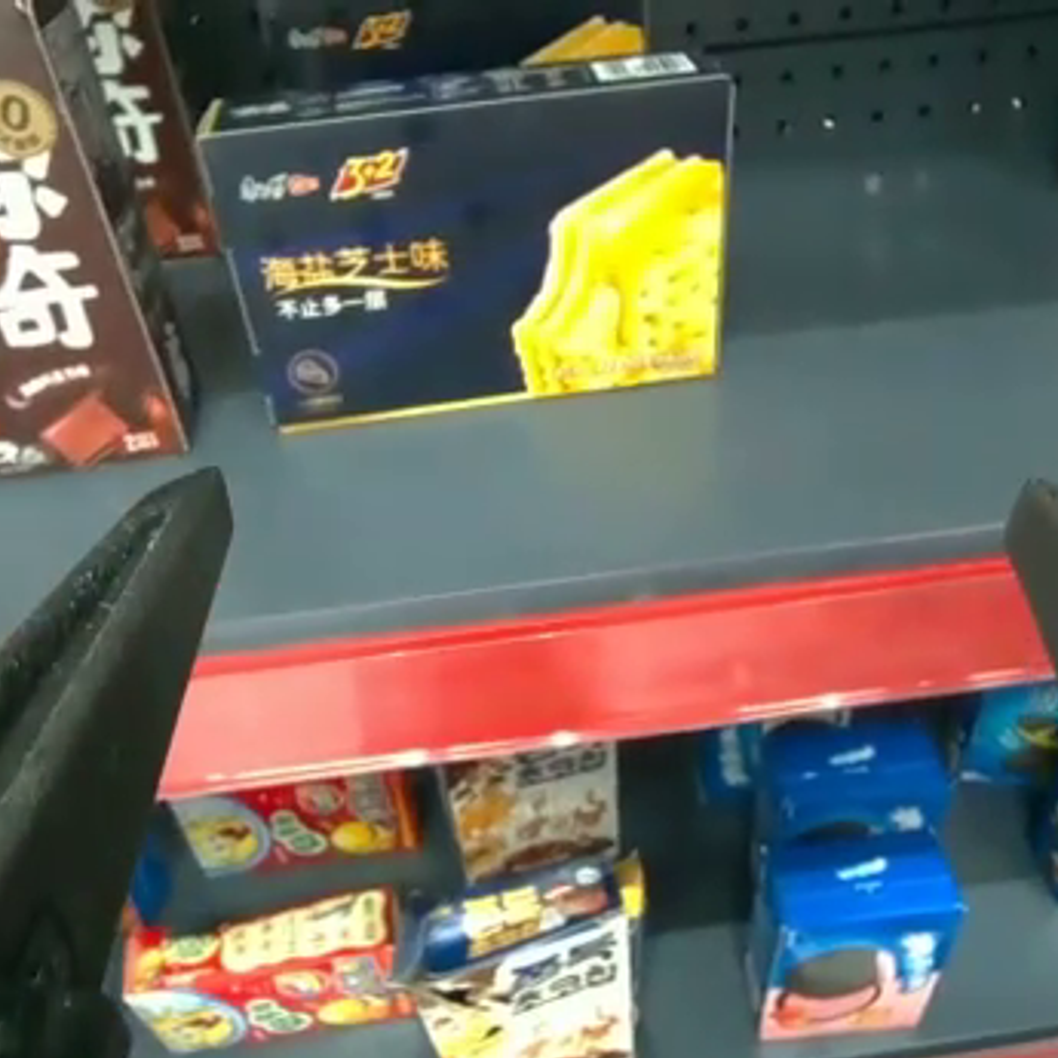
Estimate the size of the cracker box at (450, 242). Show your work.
Real size: about 15.7 cm
Edges: (231, 270), (727, 208)
Size in the image = sqrt((727 - 231)^2 + (270 - 208)^2) = 500 px
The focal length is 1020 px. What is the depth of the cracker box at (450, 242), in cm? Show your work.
Distance from the camera = focal length * real size / size in the image = 1020 * 15.7 / 500 = 32.0 cm
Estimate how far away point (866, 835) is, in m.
0.544
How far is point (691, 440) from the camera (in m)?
0.339
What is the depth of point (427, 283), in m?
0.322
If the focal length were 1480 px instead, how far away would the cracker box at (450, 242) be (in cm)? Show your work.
Distance from the camera = focal length * real size / size in the image = 1480 * 15.7 / 500 = 46.5 cm
